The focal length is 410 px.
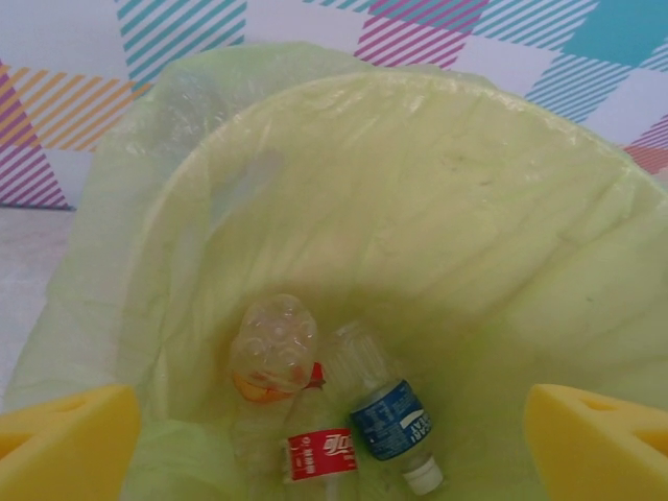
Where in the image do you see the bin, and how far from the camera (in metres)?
(438, 198), 0.266 metres

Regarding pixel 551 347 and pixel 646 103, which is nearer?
pixel 551 347

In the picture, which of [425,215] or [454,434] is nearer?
[425,215]

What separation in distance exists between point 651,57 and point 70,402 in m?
0.487

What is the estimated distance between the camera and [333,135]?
7.92 inches

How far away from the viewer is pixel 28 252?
1.320ft

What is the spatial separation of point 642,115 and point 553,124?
1.030ft

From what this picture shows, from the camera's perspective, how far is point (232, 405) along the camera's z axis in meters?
0.338

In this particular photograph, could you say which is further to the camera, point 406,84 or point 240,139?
point 406,84

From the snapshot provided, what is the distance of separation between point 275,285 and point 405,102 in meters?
0.164

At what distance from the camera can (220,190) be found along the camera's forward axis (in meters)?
0.156

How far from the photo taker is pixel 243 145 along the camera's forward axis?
0.158 metres

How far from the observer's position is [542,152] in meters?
0.220

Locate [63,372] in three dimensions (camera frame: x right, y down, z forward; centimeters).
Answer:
(-6.1, 2.7, 9.3)

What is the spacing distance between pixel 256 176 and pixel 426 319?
0.745 ft

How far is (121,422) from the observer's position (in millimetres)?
87

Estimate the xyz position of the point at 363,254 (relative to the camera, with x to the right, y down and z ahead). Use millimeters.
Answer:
(27, 2, 314)

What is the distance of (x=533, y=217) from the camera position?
0.817ft
